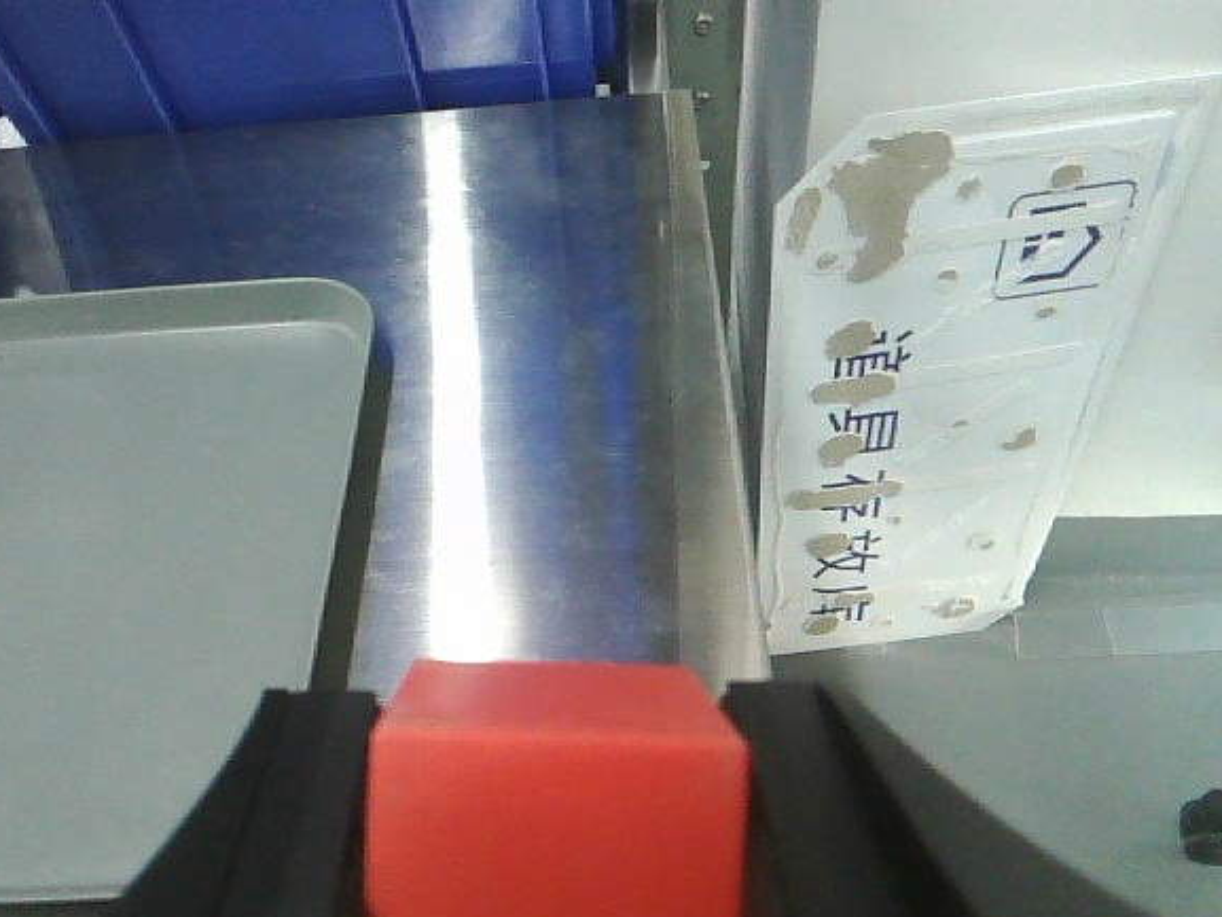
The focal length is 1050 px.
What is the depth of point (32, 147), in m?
0.557
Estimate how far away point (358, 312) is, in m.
0.412
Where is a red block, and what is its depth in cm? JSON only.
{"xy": [555, 846], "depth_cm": 9.1}
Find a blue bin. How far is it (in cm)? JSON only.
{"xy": [75, 68], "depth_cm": 53.9}
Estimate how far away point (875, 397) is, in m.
0.911
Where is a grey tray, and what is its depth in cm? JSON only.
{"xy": [109, 471], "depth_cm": 38.4}
